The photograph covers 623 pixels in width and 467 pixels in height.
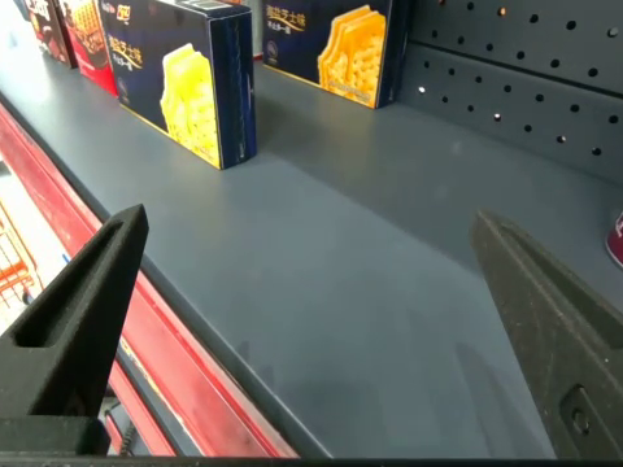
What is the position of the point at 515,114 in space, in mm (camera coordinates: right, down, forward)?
(185, -108, 397)

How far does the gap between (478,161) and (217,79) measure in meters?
0.22

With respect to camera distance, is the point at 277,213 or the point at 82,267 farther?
the point at 277,213

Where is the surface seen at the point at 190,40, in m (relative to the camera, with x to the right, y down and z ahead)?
(-0.088, -0.140, 0.302)

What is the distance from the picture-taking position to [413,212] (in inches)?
11.95

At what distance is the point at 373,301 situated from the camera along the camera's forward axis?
24.7cm

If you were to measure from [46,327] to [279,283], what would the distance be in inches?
6.95

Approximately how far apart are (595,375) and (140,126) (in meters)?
0.39

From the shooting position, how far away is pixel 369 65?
43.7 cm

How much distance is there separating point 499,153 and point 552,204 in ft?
0.22

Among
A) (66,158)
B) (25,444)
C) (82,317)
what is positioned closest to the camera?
(25,444)

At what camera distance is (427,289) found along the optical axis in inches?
10.08

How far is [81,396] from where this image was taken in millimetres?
78

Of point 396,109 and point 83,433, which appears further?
point 396,109

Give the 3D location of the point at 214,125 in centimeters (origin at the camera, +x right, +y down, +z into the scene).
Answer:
(-7.4, -8.3, 32.0)

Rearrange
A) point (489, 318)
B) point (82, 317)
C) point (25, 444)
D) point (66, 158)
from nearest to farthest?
point (25, 444), point (82, 317), point (489, 318), point (66, 158)

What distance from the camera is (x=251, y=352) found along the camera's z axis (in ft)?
0.72

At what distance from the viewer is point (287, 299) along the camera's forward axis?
0.806 feet

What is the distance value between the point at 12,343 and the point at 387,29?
0.43 m

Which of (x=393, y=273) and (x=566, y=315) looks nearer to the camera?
(x=566, y=315)

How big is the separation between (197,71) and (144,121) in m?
0.12

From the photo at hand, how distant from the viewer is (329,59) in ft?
1.54

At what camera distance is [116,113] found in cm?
40.5
